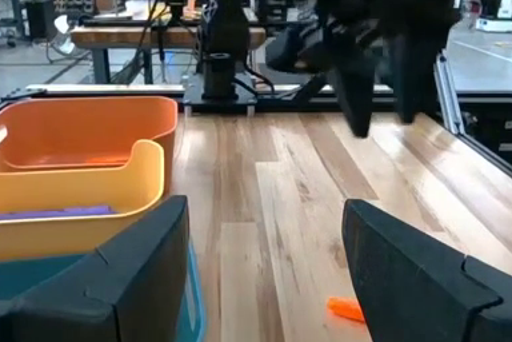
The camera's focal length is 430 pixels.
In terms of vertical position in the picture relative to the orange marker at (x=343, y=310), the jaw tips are further up.
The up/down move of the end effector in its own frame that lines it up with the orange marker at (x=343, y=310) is 17 cm down.
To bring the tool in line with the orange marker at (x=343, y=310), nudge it right.
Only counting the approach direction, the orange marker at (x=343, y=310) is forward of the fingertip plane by 17 cm.
